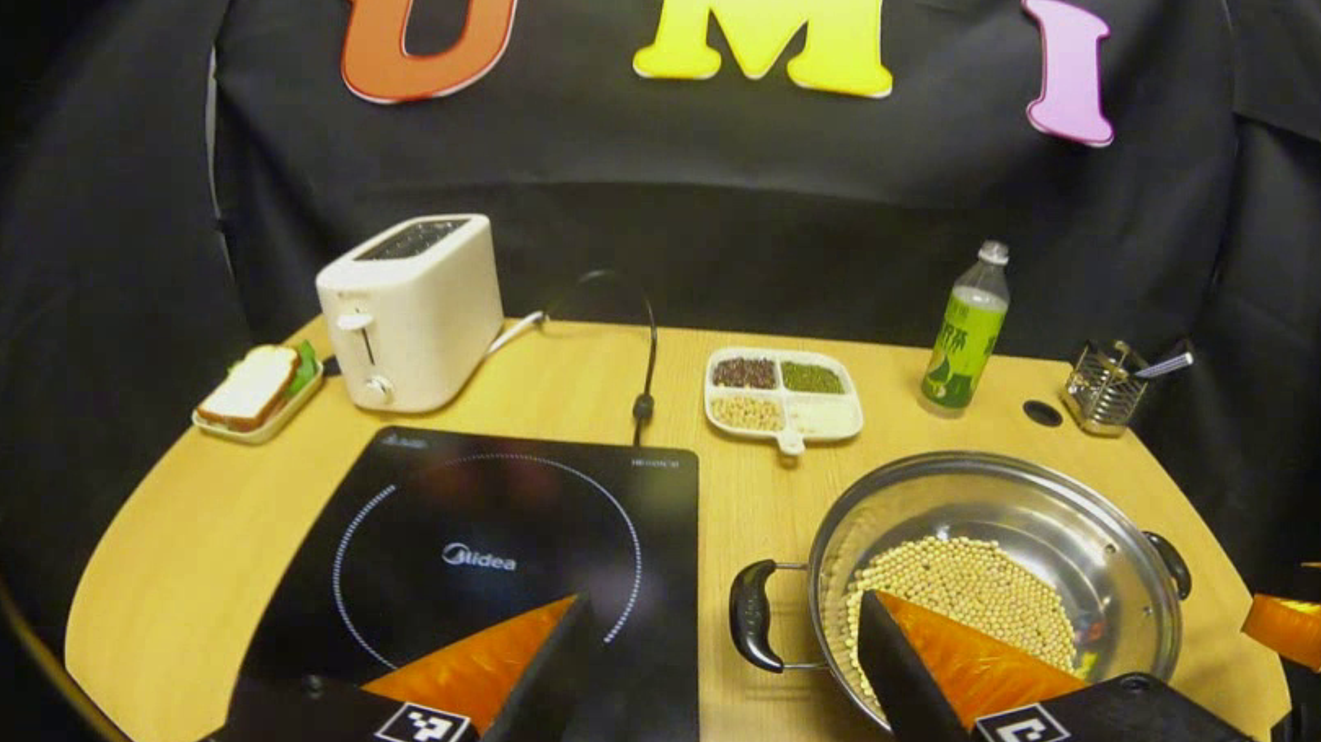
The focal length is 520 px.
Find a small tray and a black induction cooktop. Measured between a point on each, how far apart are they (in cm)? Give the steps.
Small tray: pixel (821, 416), depth ~ 48.7 cm
Black induction cooktop: pixel (473, 527), depth ~ 28.1 cm
Gap across the image ~ 25.0 cm
Depth gap = 48.7 - 28.1 = 20.6 cm
Total distance = sqrt(gap across the image**2 + depth gap**2) = sqrt(25.0**2 + 20.6**2) = 32.4 cm
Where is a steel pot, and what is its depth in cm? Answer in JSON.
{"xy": [936, 494], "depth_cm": 34.7}
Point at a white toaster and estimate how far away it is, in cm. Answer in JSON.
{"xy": [408, 294], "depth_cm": 37.1}
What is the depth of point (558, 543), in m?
0.285
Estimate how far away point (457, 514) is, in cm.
28.7
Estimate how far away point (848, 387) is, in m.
0.533
